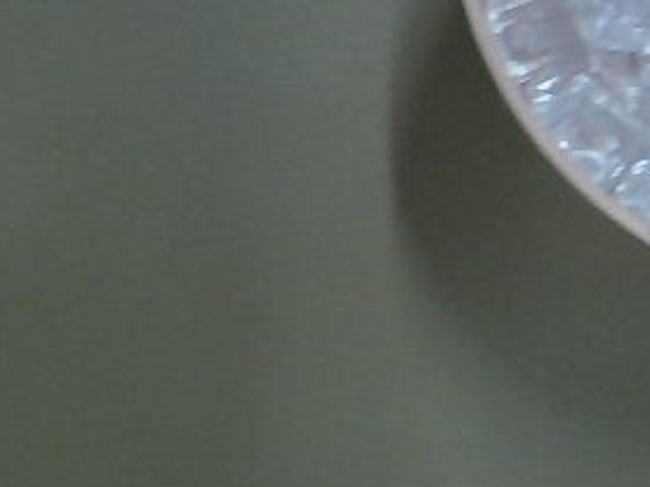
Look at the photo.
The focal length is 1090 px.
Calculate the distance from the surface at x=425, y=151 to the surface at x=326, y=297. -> 5.7cm
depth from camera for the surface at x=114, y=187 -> 35.2cm
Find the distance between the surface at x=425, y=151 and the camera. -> 35.3cm
